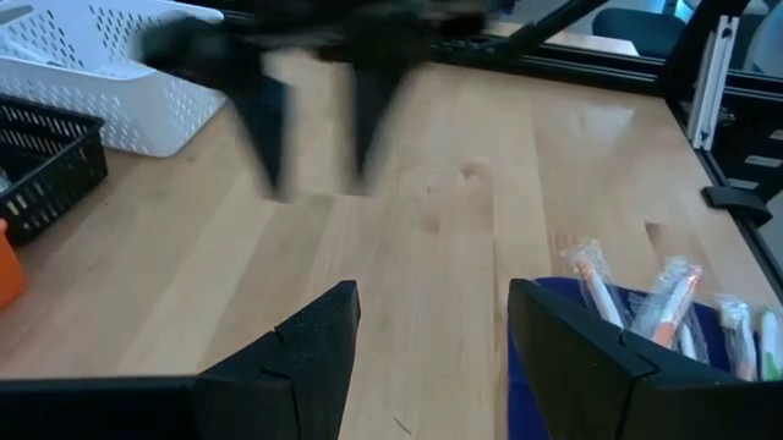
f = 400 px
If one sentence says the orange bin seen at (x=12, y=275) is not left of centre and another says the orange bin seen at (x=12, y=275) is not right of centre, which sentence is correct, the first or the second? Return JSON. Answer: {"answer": "the second"}
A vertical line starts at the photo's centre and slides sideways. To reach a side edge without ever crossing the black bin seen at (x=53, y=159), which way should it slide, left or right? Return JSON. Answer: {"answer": "right"}
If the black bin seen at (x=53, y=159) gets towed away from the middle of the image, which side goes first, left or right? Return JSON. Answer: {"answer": "left"}
